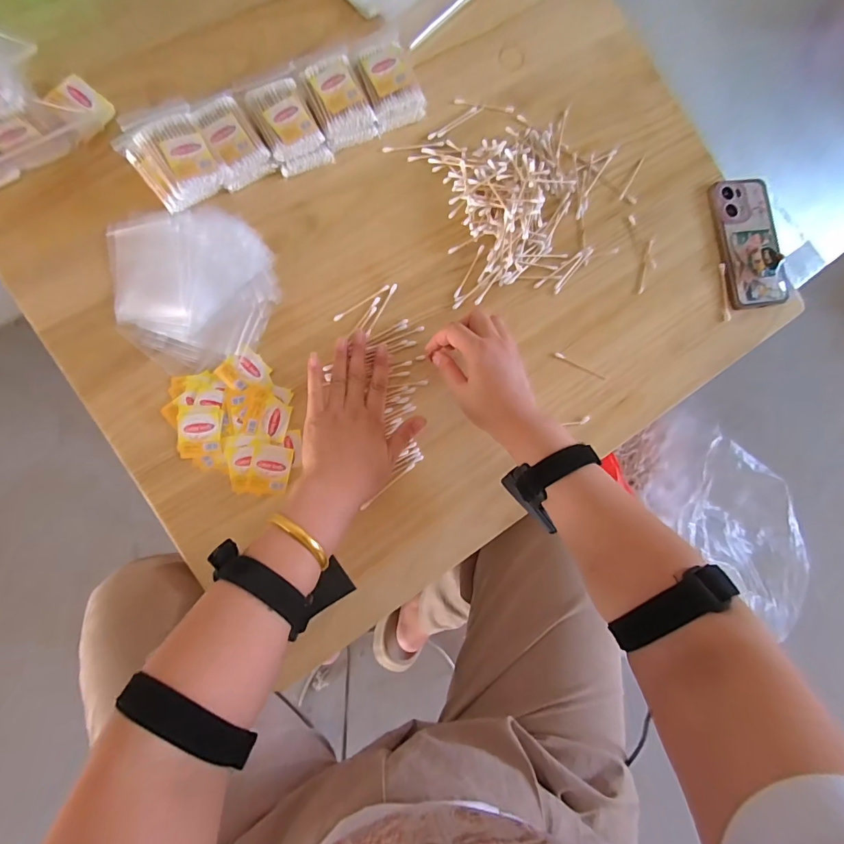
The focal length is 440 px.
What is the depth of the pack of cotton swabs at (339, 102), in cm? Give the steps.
Edge pixels: (319, 58), (358, 144)
Physical size ≈ 10.1 cm
Size in the image = √((358 - 319)² + (144 - 58)²) = 94 px
Depth = focal length · physical size / size in the image = 440 · 10.1 / 94 = 47.3 cm
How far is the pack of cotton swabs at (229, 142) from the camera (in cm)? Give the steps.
Edge pixels: (213, 97), (253, 183)
Physical size ≈ 9.7 cm
Size in the image = √((253 - 213)² + (183 - 97)²) = 95 px
Depth = focal length · physical size / size in the image = 440 · 9.7 / 95 = 44.9 cm
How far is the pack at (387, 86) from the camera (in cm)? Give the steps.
Edge pixels: (376, 43), (406, 125)
Physical size ≈ 9.6 cm
Size in the image = √((406 - 376)² + (125 - 43)²) = 87 px
Depth = focal length · physical size / size in the image = 440 · 9.6 / 87 = 48.6 cm
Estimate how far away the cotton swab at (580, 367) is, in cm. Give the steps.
Edge pixels: (551, 353), (605, 378)
Physical size ≈ 6.8 cm
Size in the image = √((605 - 551)² + (378 - 353)²) = 60 px
Depth = focal length · physical size / size in the image = 440 · 6.8 / 60 = 49.9 cm
